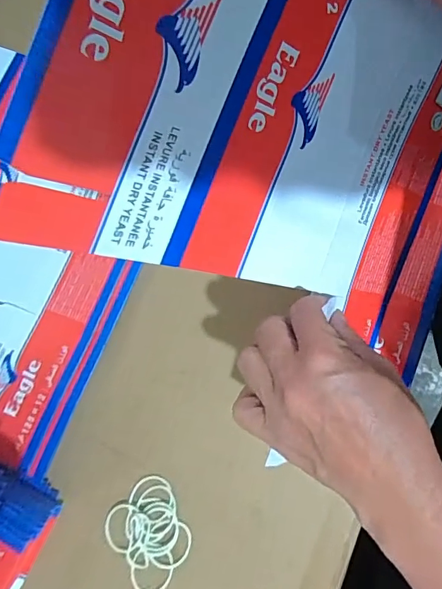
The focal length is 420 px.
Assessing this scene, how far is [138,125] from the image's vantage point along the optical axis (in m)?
0.21

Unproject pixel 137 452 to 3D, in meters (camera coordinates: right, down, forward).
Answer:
(-0.063, 0.124, 0.440)

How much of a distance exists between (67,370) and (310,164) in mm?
293

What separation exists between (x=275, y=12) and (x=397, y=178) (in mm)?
163

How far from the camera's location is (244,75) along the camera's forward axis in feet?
0.70

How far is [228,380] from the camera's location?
430mm

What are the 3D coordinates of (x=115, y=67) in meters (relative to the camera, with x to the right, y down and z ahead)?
(-0.048, -0.104, 0.186)

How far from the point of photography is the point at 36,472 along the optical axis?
44.6 centimetres

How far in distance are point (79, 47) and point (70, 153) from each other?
4.7 centimetres

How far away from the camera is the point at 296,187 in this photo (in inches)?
10.38

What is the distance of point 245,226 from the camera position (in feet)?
0.86

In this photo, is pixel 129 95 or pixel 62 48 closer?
pixel 62 48

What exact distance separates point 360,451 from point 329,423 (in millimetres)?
20

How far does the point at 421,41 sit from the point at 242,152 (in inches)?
6.13

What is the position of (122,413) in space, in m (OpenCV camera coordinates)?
(-0.078, 0.092, 0.437)

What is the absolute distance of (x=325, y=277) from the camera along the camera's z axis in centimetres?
30.6

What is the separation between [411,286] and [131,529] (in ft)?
1.02

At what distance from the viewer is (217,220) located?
0.25 meters

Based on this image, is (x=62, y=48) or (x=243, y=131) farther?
(x=243, y=131)

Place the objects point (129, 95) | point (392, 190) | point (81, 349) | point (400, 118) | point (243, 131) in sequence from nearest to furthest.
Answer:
point (129, 95)
point (243, 131)
point (400, 118)
point (392, 190)
point (81, 349)

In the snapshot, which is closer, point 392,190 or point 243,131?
point 243,131

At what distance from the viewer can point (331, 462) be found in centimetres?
24.5

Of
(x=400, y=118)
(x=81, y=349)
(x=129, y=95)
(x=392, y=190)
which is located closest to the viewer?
(x=129, y=95)
